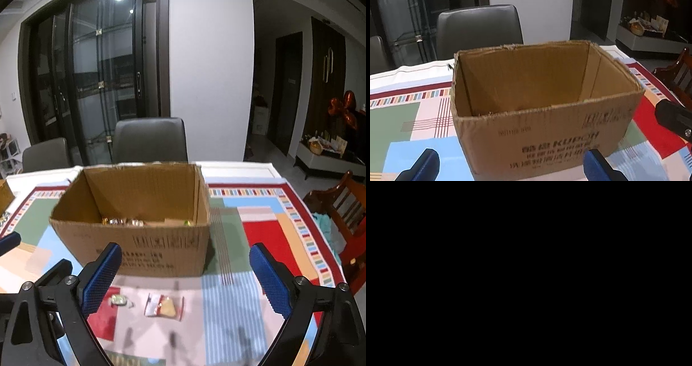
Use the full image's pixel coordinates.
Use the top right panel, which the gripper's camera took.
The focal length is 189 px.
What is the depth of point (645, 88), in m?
0.44
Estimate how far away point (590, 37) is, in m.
2.62
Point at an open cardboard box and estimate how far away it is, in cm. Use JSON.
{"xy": [544, 135], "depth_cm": 19.8}
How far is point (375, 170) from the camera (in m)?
0.27
